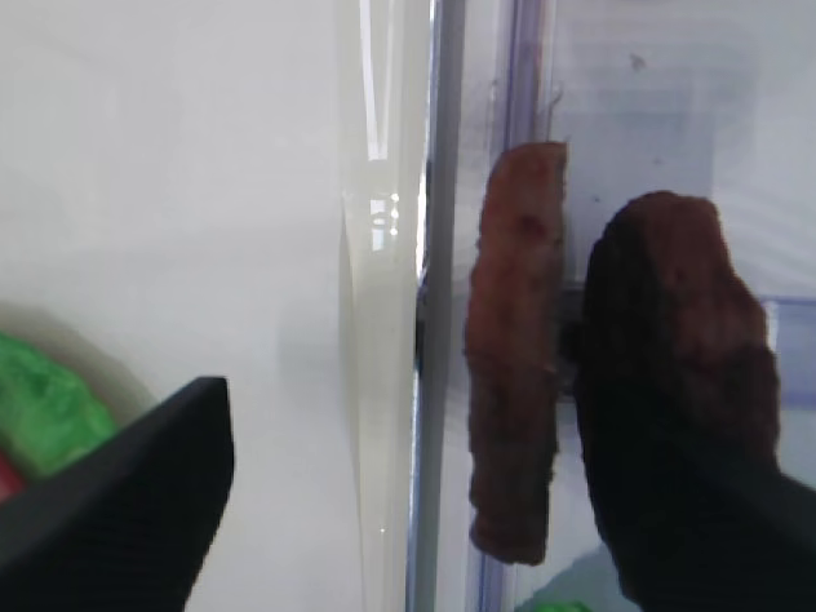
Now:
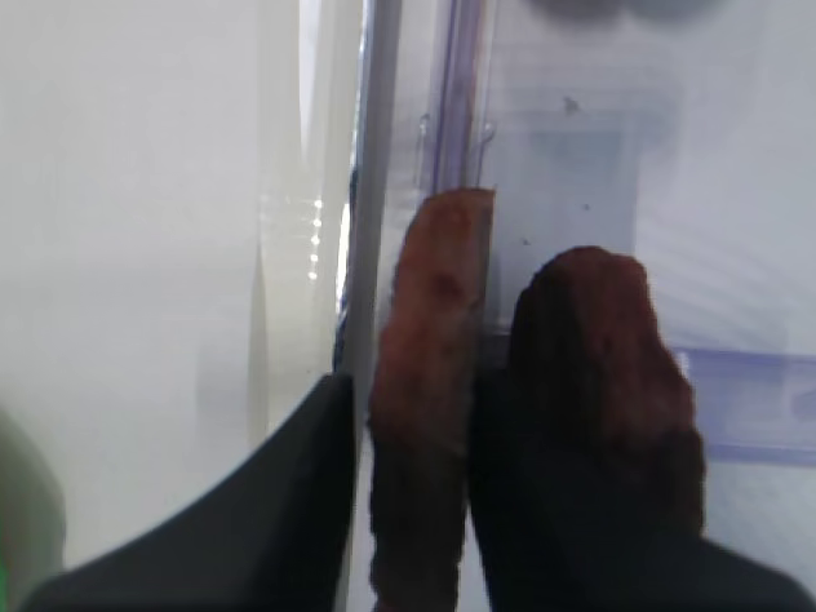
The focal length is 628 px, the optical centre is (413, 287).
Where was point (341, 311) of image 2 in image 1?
[422, 269]
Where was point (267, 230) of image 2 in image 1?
[351, 201]
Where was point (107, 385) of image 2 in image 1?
[216, 349]
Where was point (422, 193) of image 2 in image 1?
[494, 155]
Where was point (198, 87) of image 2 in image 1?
[283, 72]
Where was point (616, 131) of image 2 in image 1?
[685, 84]
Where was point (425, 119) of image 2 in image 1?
[494, 85]
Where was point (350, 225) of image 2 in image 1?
[426, 192]
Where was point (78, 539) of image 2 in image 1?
hidden
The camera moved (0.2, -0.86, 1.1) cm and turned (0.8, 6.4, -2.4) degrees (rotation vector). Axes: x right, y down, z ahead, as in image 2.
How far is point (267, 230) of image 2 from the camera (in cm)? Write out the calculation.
Match in image 1: (351, 201)
Lens distortion: small
With the camera's turn undone = (351, 201) rotated by (-0.8, -6.4, 2.4) degrees = (283, 204)
Parallax in y = 204 - 230 = -26 px
Pixels from centre = 204 - 287 = -83 px
Depth = (focal length * move down - pixels from centre * move ahead) / parallax = (628 * (-0.86) - (-83) * 1.1) / (-26) = (-540.08 - (-91.3)) / (-26) = -448.78 / (-26) = 17.3 cm
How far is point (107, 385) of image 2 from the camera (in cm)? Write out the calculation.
Match in image 1: (216, 349)
Lens distortion: small
With the camera's turn undone = (216, 349) rotated by (-0.8, -6.4, 2.4) degrees = (133, 351)
Parallax in y = 351 - 385 = -34 px
Pixels from centre = 351 - 287 = 64 px
Depth = (focal length * move down - pixels from centre * move ahead) / parallax = (628 * (-0.86) - 64 * 1.1) / (-34) = (-540.08 - 70.4) / (-34) = -610.48 / (-34) = 18.0 cm
